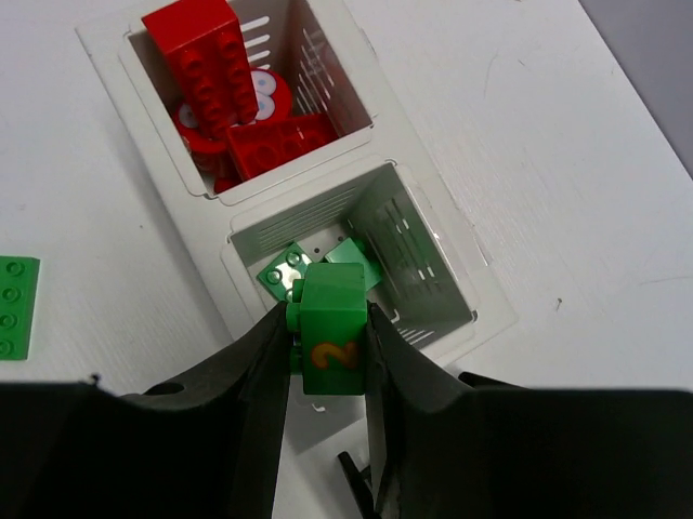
Suppose the small green studded plastic brick near column 287, row 267 is rotated so it points at the green lego near column 17, row 270. Does it then point left or right in the camera's view?
Left.
If you walked around to the far side and faced the camera, would the small green studded plastic brick near column 287, row 267 be on your right or left relative to the green lego near column 17, row 270?
Left.
